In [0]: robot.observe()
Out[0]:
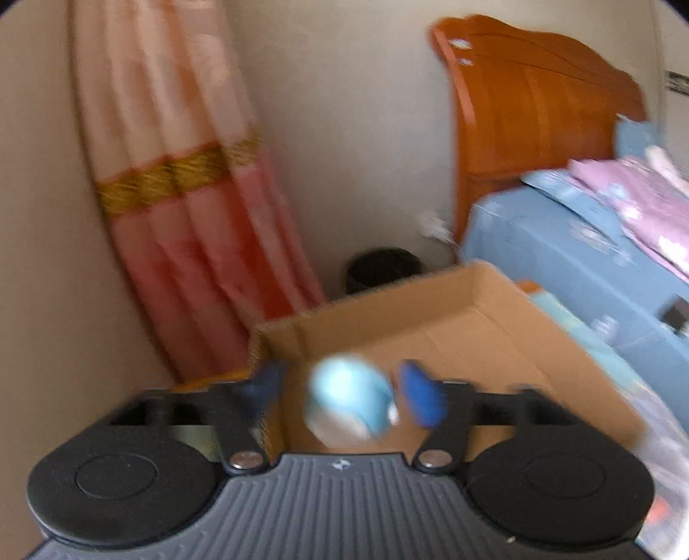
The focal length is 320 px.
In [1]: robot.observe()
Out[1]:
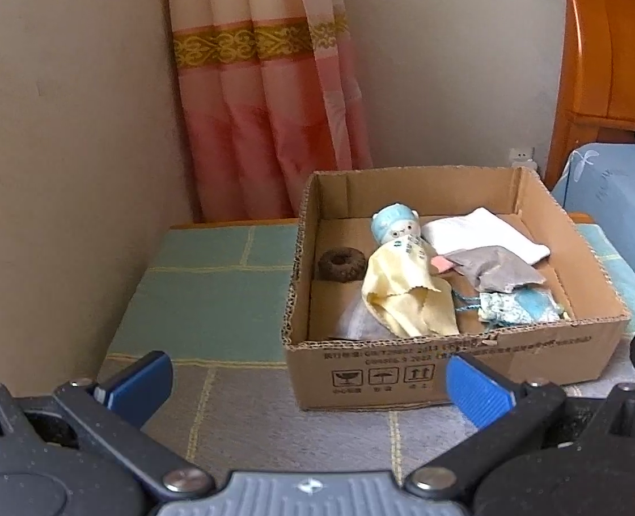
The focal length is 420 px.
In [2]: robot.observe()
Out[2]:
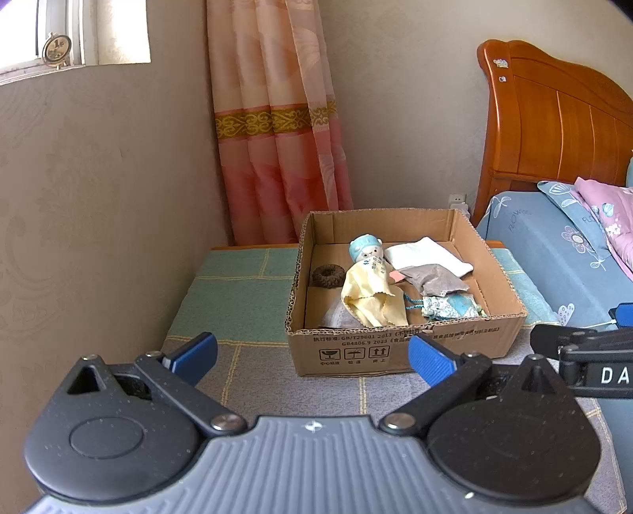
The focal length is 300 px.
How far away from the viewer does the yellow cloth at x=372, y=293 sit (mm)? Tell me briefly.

Estimated at 319 millimetres.

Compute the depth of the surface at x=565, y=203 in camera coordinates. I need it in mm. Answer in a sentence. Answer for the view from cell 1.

It's about 1012 millimetres away.

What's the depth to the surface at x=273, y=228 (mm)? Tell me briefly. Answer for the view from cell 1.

503 millimetres or so.

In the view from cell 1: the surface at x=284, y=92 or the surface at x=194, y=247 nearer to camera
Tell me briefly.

The surface at x=194, y=247, it seems.

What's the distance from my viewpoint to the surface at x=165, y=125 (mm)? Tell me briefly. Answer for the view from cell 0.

389 millimetres from the camera.

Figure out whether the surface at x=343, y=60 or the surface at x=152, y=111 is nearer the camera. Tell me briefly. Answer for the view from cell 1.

Should be the surface at x=152, y=111.

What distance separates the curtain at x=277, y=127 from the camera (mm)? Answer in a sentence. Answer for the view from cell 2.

That's 638 millimetres.

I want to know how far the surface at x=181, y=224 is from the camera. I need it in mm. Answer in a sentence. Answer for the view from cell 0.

That's 468 millimetres.

